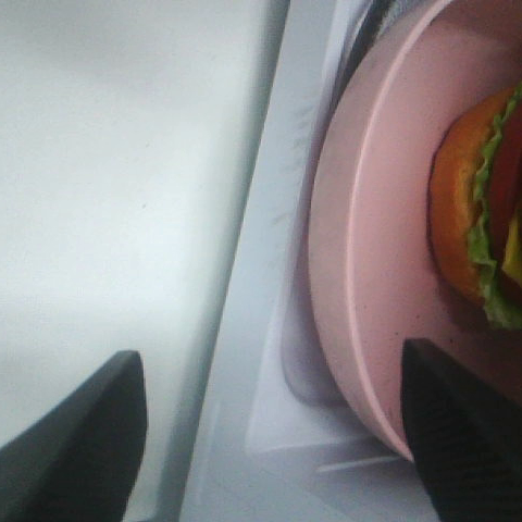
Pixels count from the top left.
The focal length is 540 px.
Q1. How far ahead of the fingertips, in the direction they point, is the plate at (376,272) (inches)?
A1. 5.1in more.

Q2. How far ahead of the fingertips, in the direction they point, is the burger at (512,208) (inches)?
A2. 4.9in more.

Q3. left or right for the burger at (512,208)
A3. Right for the burger at (512,208).

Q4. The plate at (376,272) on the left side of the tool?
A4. No.

